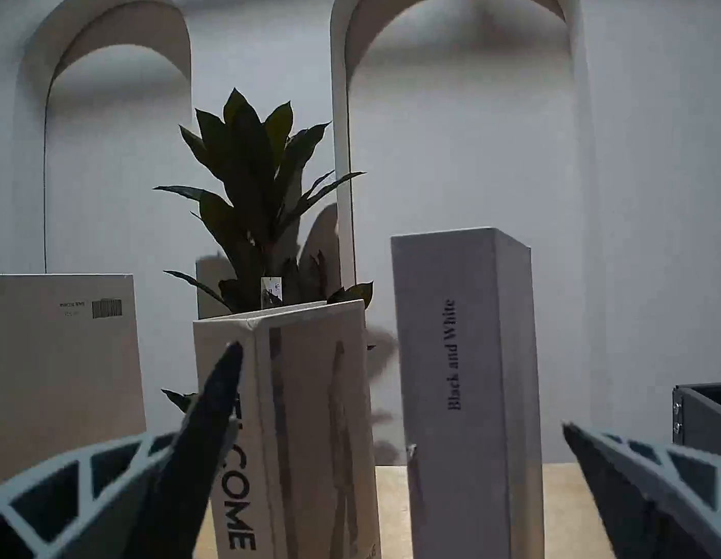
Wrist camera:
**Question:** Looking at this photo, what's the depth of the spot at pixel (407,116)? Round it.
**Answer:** approx. 1.7 metres

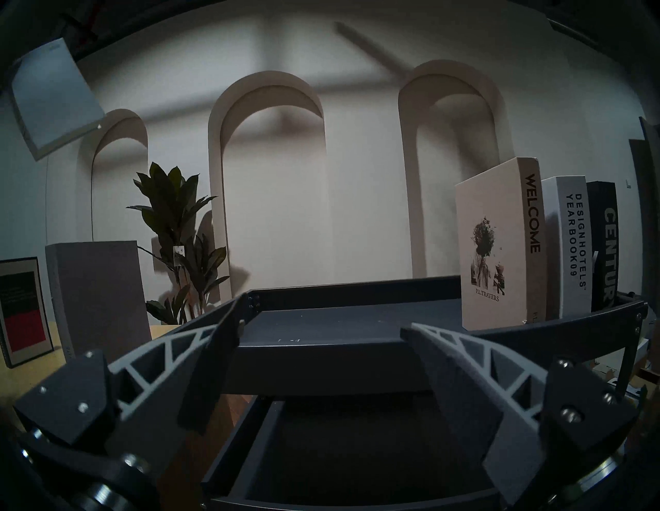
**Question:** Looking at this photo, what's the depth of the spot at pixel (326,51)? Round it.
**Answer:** approx. 1.5 metres

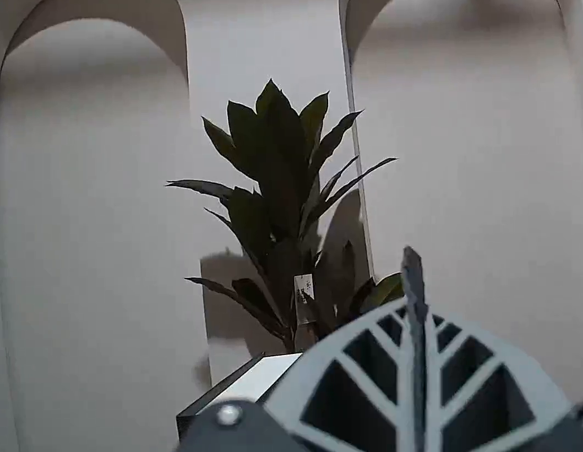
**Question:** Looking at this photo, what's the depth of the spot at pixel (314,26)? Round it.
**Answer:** approx. 1.6 metres

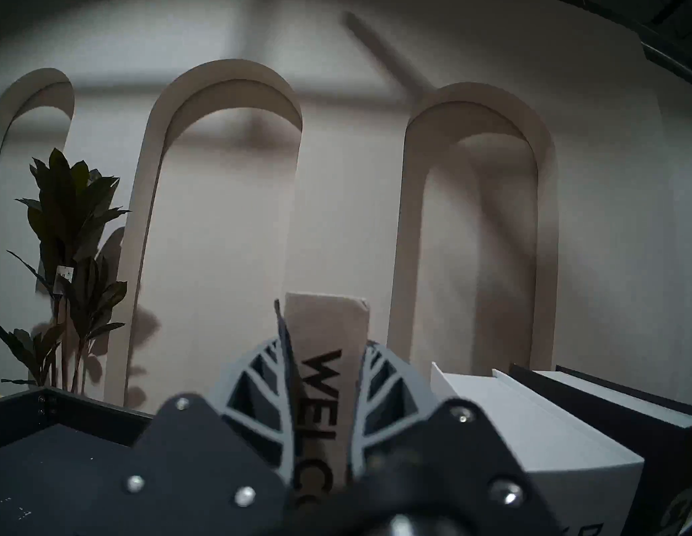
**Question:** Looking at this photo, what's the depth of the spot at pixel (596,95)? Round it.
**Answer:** approx. 1.6 metres

